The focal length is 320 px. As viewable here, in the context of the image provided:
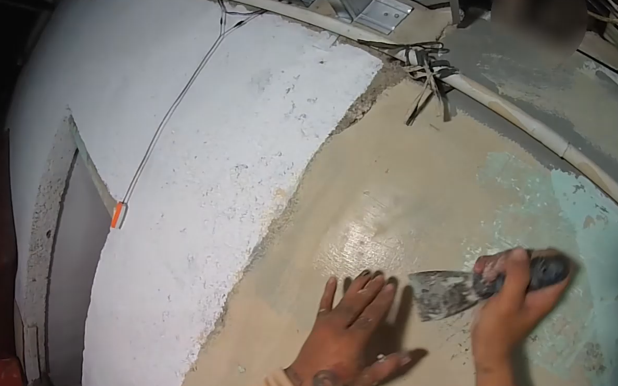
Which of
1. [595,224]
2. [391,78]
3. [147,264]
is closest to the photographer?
[595,224]

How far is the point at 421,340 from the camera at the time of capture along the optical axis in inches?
14.26

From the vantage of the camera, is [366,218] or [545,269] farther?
[366,218]

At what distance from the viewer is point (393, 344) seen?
1.247 feet

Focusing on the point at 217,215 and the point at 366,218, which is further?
the point at 217,215

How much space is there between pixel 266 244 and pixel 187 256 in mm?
178

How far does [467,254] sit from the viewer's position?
0.360 m

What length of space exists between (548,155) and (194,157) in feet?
1.902

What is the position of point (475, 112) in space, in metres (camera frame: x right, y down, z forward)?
(0.219, -0.115, 0.384)

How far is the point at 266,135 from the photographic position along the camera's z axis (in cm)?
51.4

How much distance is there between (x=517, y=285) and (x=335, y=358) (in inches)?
7.55

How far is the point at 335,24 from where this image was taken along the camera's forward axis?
1.545 feet

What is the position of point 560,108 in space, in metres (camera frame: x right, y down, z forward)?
(0.340, -0.134, 0.336)

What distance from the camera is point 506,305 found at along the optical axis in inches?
9.31

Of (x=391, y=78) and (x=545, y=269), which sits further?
(x=391, y=78)

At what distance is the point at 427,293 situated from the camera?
360 mm

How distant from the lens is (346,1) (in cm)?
44.8

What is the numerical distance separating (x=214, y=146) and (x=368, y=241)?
1.075ft

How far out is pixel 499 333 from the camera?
239mm

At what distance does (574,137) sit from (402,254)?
0.973 feet

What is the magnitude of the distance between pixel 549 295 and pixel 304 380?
0.851 feet

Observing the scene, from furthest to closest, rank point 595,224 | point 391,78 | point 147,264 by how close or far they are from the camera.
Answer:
point 147,264
point 391,78
point 595,224

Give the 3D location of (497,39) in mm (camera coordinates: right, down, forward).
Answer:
(268, -246, 384)
